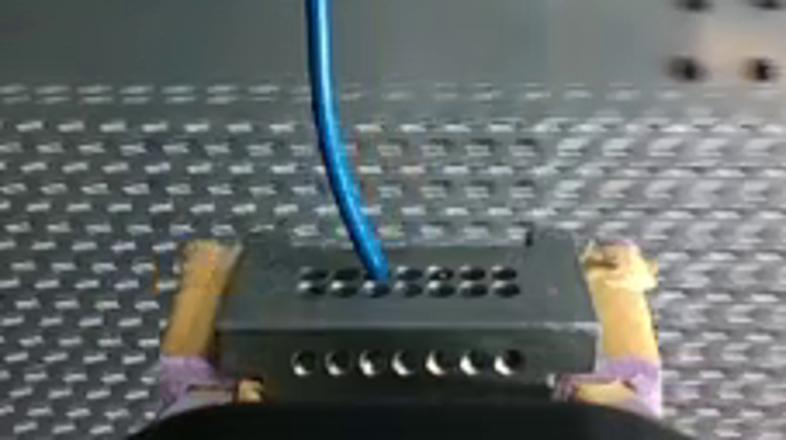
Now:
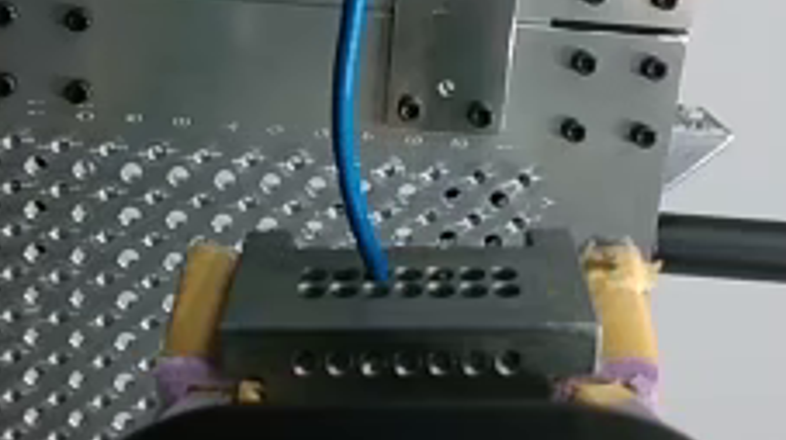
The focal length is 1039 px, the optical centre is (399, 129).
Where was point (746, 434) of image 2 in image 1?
out of view
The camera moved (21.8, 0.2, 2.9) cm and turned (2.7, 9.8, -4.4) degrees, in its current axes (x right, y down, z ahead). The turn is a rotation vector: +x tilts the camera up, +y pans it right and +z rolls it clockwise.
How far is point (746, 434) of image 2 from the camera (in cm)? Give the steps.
Match in image 1: out of view, so can't triangulate
Estimated depth ≈ 53.4 cm
